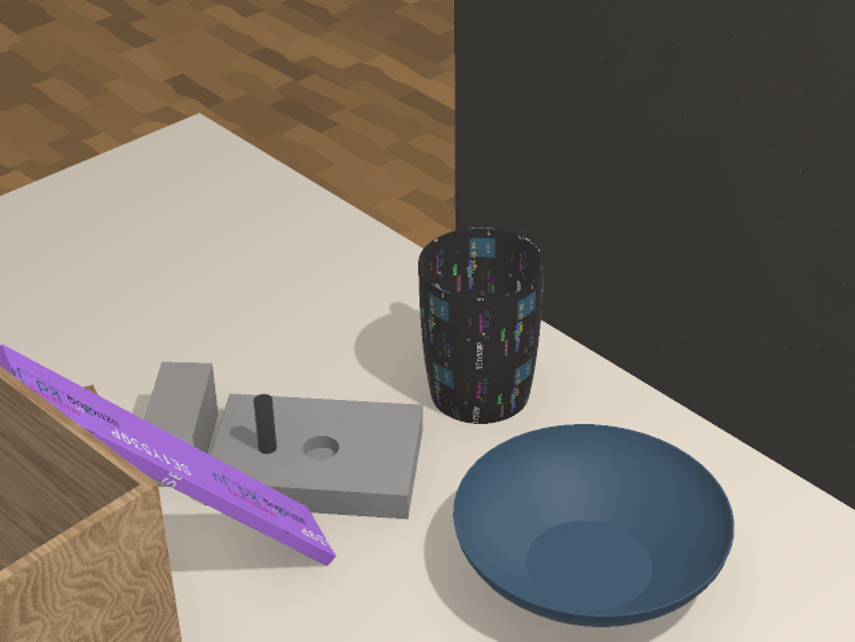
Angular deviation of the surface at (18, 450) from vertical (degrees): 0
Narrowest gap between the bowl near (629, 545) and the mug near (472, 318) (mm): 55
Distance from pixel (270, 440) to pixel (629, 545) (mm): 219
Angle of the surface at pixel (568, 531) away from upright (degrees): 90
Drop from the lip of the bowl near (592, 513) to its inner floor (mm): 38
